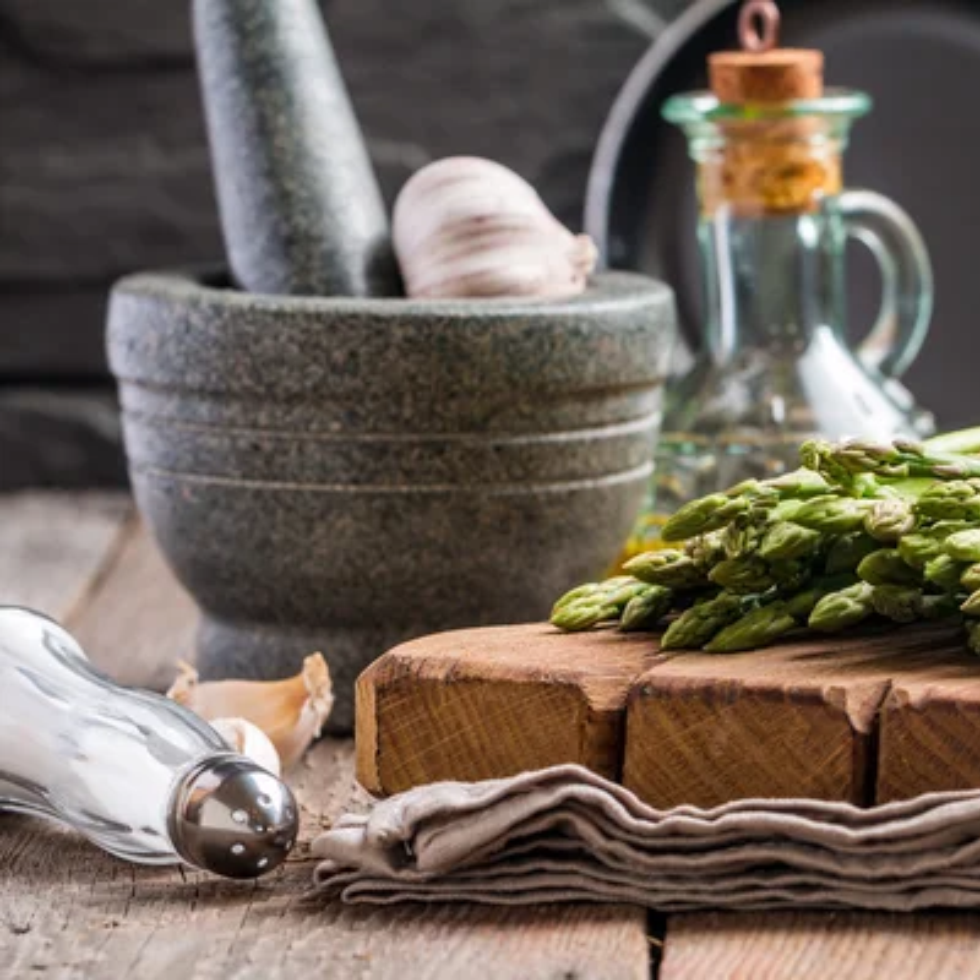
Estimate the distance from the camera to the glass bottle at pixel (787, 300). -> 97.1 cm
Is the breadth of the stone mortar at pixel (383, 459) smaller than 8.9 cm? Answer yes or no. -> no
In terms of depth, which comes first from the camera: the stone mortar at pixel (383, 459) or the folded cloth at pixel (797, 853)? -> the folded cloth
